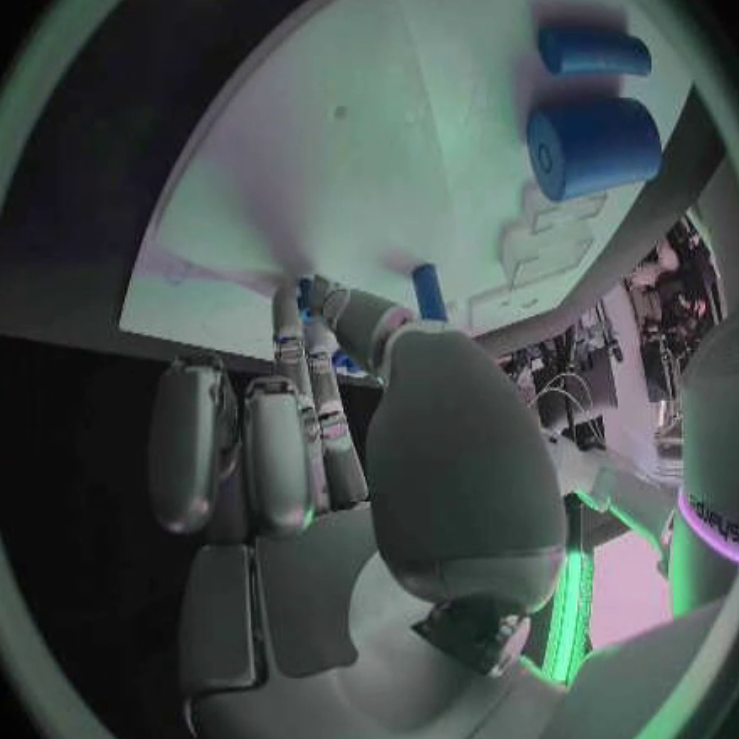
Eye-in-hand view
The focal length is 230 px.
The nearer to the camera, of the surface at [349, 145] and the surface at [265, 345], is the surface at [349, 145].
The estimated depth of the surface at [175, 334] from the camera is 152mm.
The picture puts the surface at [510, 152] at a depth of 76mm.
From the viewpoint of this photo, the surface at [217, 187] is 64mm away.
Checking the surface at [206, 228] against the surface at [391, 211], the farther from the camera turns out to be the surface at [391, 211].
